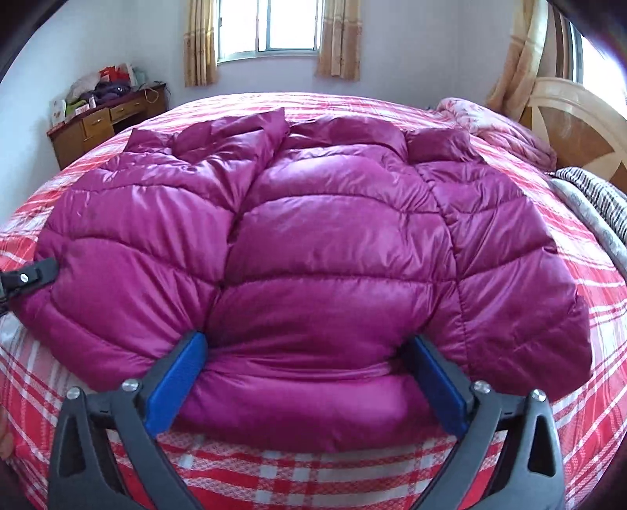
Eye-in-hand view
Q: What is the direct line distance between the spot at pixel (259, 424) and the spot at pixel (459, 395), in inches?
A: 3.1 in.
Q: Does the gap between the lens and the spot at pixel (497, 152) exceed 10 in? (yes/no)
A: Yes.
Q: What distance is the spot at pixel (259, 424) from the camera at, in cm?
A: 8.6 cm.
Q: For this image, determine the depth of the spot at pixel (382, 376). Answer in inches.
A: 3.8 in.
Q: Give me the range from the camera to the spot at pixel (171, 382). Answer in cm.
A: 7.3 cm.
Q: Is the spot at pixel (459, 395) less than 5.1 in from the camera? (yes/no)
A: Yes.
